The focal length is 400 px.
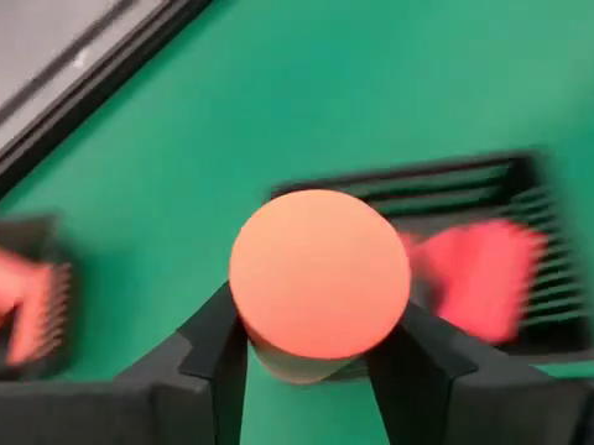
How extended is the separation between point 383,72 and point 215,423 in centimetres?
30.9

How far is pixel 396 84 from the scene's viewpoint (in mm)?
312

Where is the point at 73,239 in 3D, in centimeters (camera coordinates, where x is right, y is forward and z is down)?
(-17.5, 30.3, 1.3)

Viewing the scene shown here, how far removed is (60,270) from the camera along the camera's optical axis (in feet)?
0.853

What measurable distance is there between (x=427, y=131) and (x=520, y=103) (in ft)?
0.223

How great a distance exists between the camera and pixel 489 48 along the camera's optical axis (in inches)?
12.29

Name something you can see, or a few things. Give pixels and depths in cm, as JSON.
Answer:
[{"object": "round pink block", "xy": [321, 275], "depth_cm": 7.0}]

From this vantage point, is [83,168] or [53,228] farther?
[83,168]

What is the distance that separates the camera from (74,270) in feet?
0.940

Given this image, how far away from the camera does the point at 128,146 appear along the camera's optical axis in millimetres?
323

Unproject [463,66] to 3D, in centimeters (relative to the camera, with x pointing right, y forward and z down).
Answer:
(12.5, 31.0, -11.8)

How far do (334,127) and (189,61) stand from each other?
14.3 cm

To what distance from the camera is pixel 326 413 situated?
24.9 cm

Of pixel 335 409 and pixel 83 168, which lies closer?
pixel 335 409

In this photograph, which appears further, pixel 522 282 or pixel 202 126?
pixel 202 126

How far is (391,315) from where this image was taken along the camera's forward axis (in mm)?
68

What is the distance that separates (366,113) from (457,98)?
66 mm

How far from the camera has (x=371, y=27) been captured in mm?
330
